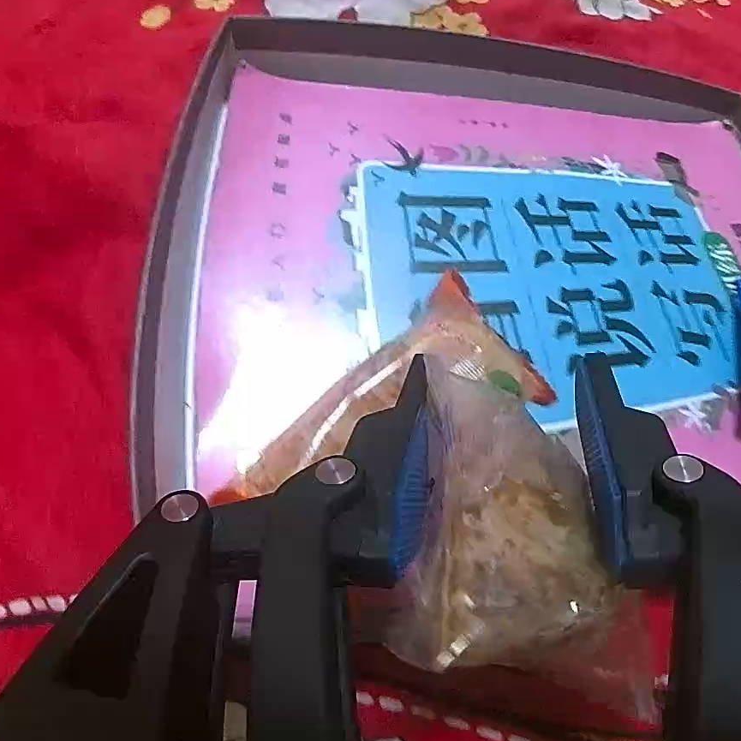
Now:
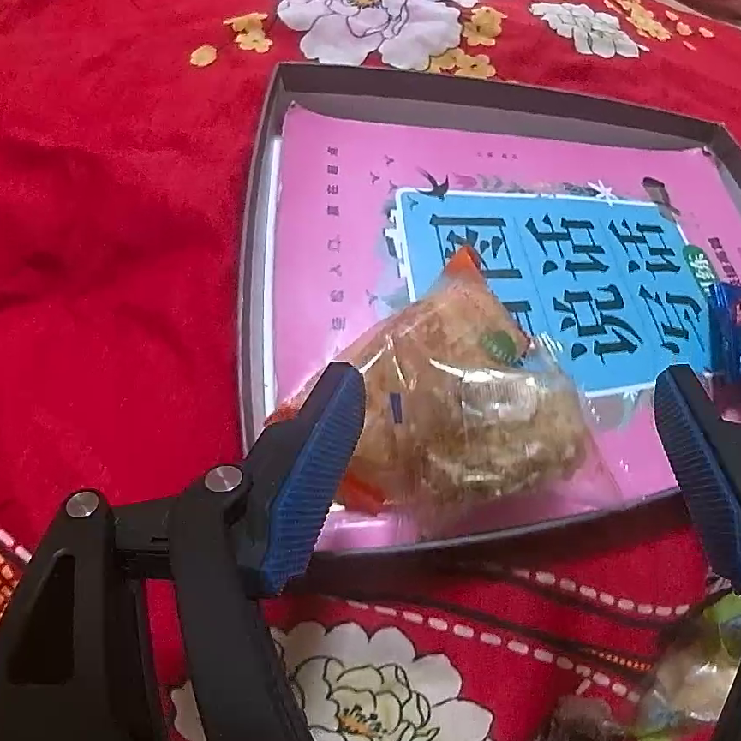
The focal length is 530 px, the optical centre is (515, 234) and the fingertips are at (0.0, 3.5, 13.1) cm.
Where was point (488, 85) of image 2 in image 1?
[476, 42]
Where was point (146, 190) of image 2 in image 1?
[69, 167]
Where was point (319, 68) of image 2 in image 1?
[275, 22]
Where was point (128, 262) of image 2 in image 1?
[45, 251]
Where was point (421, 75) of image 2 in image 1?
[396, 30]
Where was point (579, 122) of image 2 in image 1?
[582, 87]
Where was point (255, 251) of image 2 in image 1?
[178, 236]
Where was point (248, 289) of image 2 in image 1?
[166, 283]
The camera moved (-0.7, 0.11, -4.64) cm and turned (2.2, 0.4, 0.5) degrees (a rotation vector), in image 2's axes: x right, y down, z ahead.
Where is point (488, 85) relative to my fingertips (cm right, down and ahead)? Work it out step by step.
In image 1: (476, 42)
Lens distortion: too large to triangulate
Depth ≈ 29.5 cm
Right of the camera ≈ -1.5 cm
Down from the camera ≈ -8.6 cm
From the fingertips = (right, down, depth) − fingertips = (-1.5, -8.6, 29.5) − (0.0, 3.5, 13.1) = (-1.5, -12.1, 16.4) cm
Between the fingers? no
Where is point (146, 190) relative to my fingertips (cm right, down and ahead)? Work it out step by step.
In image 1: (69, 167)
Lens distortion: too large to triangulate
Depth ≈ 18.8 cm
Right of the camera ≈ -15.9 cm
Down from the camera ≈ -1.9 cm
From the fingertips = (right, down, depth) − fingertips = (-15.9, -1.9, 18.8) − (0.0, 3.5, 13.1) = (-15.9, -5.4, 5.7) cm
Between the fingers? no
